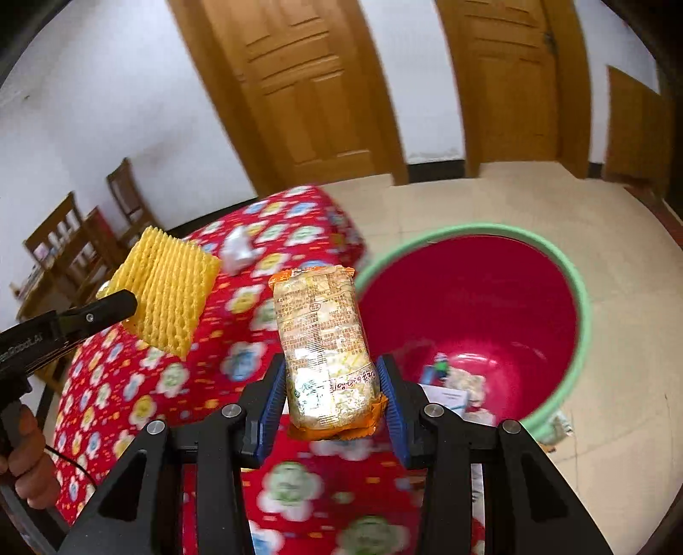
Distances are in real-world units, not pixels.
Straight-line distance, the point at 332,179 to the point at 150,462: 185.8cm.
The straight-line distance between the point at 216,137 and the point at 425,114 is 124.4cm.
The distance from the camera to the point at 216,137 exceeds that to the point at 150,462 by 128.0cm.
